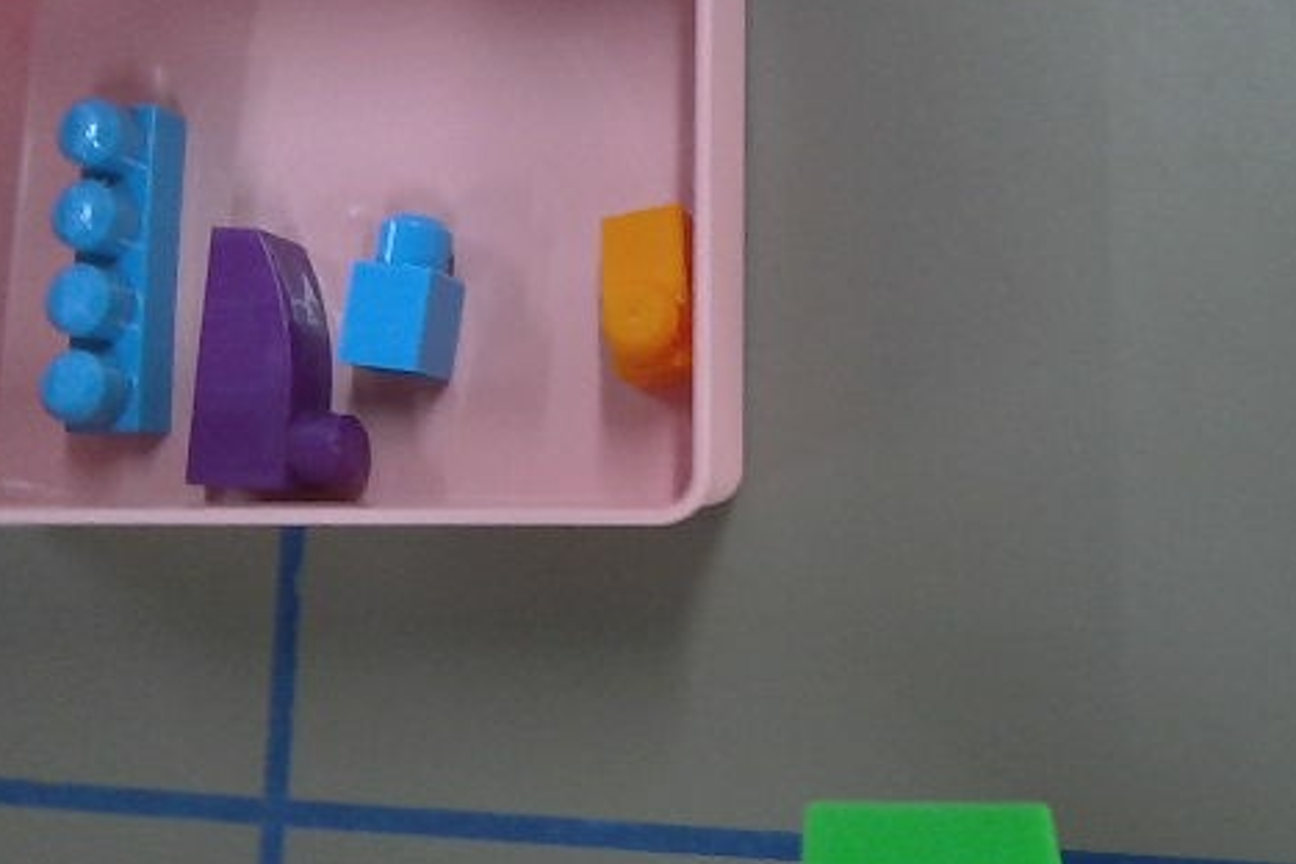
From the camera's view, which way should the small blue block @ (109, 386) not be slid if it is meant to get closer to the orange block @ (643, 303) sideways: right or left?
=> left
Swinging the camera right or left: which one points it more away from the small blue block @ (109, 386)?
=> right
